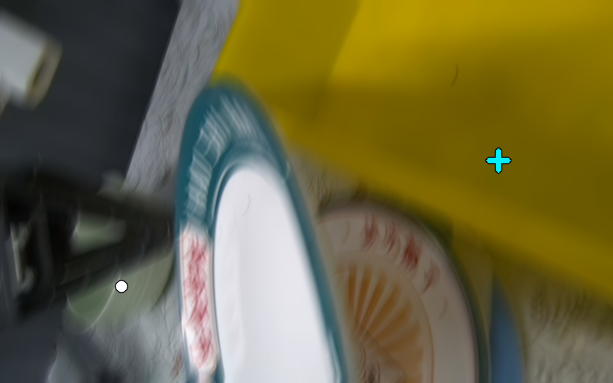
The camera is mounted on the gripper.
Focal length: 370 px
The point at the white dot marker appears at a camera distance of three hundred ninety-seven millimetres.
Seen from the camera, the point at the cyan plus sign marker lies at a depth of two hundred eighteen millimetres.
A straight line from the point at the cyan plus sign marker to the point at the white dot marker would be three hundred sixty-nine millimetres long.
